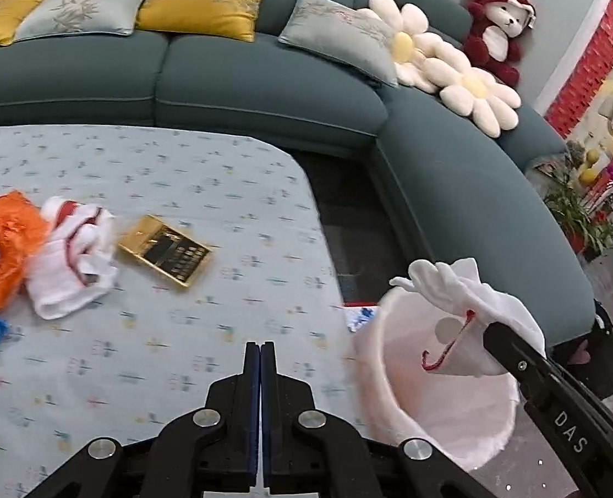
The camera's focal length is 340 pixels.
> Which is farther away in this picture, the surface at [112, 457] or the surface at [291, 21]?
the surface at [291, 21]
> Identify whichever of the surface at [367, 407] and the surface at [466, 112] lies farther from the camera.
the surface at [466, 112]
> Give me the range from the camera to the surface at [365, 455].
0.065 meters
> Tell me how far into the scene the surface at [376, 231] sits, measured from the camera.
1.198 meters
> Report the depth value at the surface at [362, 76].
1.050 meters
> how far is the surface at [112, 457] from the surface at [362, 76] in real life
1.207 meters
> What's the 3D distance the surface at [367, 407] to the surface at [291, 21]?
1.180 meters
